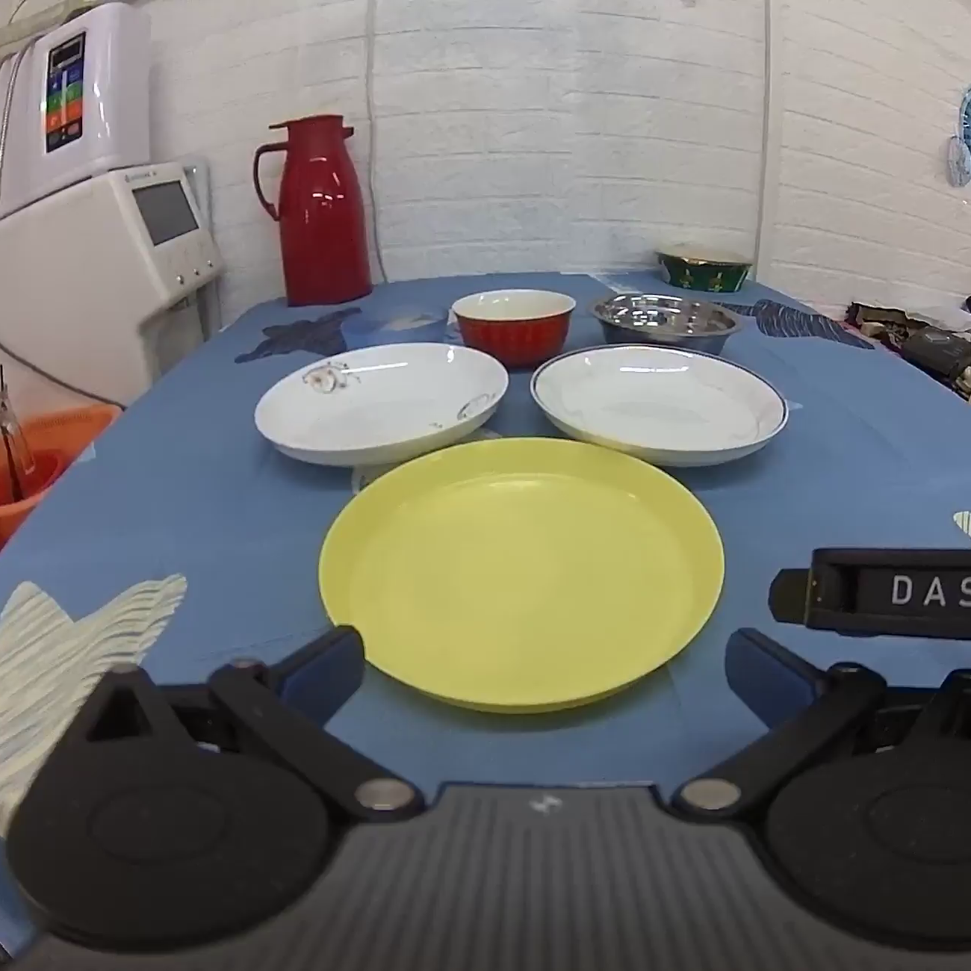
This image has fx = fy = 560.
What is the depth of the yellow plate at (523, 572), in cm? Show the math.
Real span ≈ 17.7 cm
Edges: (318, 575), (724, 575)
Span in the image = 724 − 318 = 406 px
Depth = focal length × real span / span in the image = 560 × 17.7 / 406 = 24.4 cm
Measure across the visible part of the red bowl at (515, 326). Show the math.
Real span ≈ 9.3 cm
Edges: (457, 329), (568, 329)
Span in the image = 568 − 457 = 111 px
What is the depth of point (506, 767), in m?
0.174
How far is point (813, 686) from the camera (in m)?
0.091
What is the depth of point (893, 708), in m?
0.077
